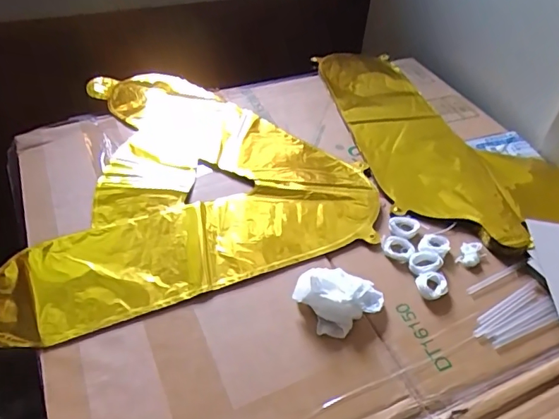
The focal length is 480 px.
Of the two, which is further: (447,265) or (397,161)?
(397,161)

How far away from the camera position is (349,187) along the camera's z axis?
1.690 feet

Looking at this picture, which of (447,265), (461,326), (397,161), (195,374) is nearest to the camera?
(195,374)

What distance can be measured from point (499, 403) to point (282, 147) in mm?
347

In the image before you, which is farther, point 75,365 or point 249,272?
point 249,272

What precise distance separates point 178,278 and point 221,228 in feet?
0.23

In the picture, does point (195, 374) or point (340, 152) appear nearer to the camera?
point (195, 374)

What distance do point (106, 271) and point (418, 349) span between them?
27.4 cm

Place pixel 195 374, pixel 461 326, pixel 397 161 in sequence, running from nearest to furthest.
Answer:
pixel 195 374, pixel 461 326, pixel 397 161

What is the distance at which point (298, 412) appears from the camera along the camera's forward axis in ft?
1.13

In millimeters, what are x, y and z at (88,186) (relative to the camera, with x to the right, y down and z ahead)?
(-202, -24, 505)

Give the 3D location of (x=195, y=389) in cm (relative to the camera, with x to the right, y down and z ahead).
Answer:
(-6.2, 13.3, 35.3)

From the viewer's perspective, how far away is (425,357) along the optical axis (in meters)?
0.38

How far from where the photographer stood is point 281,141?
581 millimetres

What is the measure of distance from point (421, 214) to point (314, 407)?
0.23 m

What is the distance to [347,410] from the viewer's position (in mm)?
347

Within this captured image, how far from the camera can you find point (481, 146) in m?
0.61

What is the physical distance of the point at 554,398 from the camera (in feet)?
1.20

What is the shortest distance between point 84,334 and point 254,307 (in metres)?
0.14

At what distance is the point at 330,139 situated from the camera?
0.59 m

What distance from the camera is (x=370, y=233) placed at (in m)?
0.47

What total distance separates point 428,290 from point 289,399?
0.516 ft

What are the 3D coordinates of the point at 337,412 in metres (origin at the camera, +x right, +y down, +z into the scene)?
(0.041, 0.146, 0.345)
